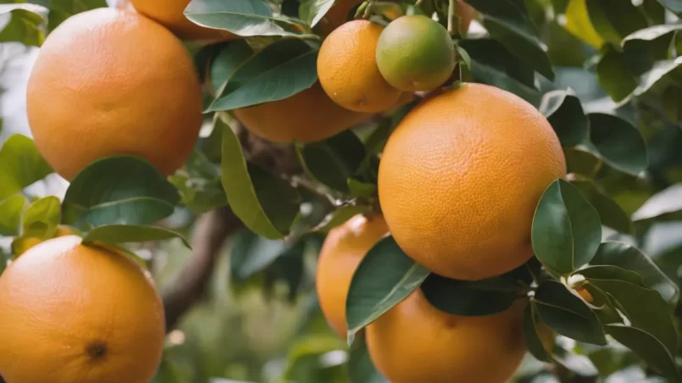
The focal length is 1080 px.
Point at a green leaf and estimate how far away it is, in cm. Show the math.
Location: (255, 191)
Edges: (215, 120), (285, 234)
Size in the image = sqrt((285 - 215)^2 + (234 - 120)^2) = 134 px
True size ≈ 7.4 cm
Depth = focal length * true size / size in the image = 1080 * 7.4 / 134 = 59.6 cm
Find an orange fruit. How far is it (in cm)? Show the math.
Location: (468, 180)
Edges: (435, 273), (501, 90)
Size in the image = sqrt((501 - 435)^2 + (273 - 90)^2) = 195 px
True size ≈ 9.3 cm
Depth = focal length * true size / size in the image = 1080 * 9.3 / 195 = 51.5 cm
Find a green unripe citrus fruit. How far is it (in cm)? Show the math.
Location: (415, 53)
Edges: (379, 39), (453, 69)
Size in the image = sqrt((453 - 379)^2 + (69 - 39)^2) = 80 px
True size ≈ 3.8 cm
Depth = focal length * true size / size in the image = 1080 * 3.8 / 80 = 51.3 cm
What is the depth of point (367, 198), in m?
0.63
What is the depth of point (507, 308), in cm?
57.6
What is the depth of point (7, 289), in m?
0.56
